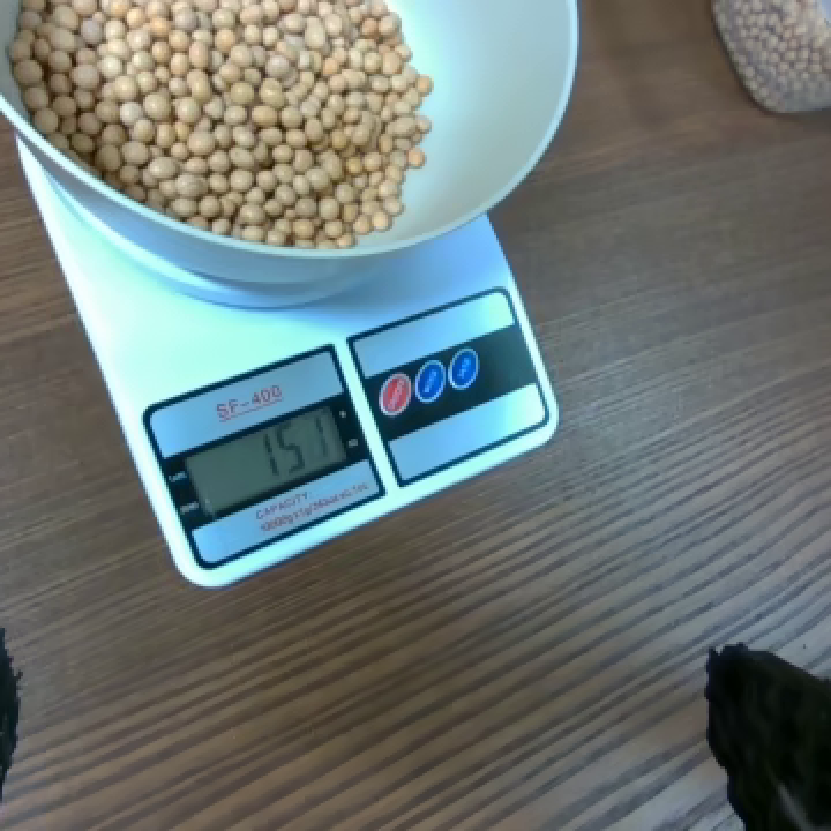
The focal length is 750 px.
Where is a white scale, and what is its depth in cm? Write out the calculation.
Position in the image: (315, 412)
Edge pixels: (104, 374), (490, 227)
Span in the image = sqrt((490 - 104)**2 + (374 - 227)**2) = 413 px
Real span ~ 15.0 cm
Distance = focal length * real span / span in the image = 750 * 15.0 / 413 = 27.2 cm
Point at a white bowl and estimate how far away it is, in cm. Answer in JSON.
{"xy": [495, 47], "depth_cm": 23.9}
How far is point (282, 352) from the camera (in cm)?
25.3
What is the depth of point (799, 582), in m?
0.330
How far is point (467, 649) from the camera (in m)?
0.277
